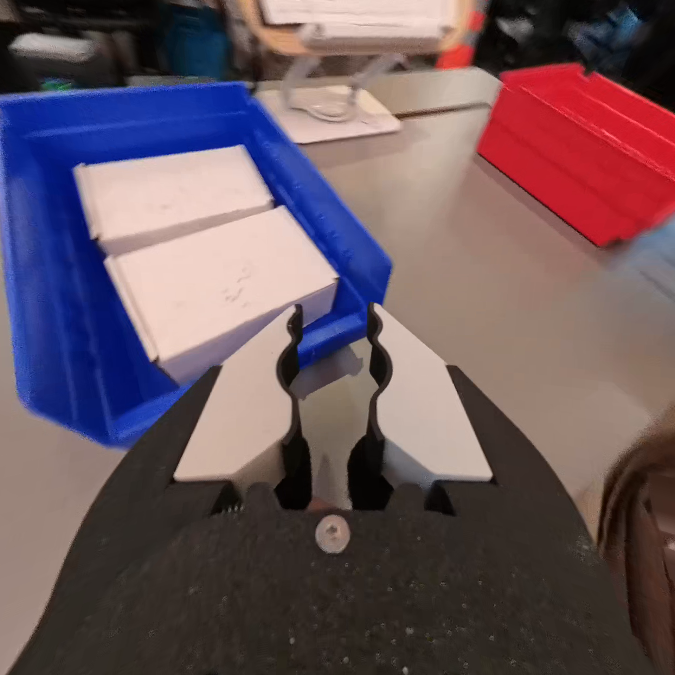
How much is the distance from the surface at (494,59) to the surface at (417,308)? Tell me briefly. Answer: 3626 mm or so.
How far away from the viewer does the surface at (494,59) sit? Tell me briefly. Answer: Approximately 2579 mm.
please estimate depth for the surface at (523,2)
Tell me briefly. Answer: Roughly 1915 mm.
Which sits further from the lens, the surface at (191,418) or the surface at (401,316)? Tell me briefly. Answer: The more distant is the surface at (401,316).
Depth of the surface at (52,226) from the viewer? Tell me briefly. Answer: Estimated at 220 mm.
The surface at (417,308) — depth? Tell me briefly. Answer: Depth: 316 mm.
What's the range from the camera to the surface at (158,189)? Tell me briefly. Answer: That's 269 mm.
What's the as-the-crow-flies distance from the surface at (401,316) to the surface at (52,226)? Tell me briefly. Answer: Around 310 mm, point to point.
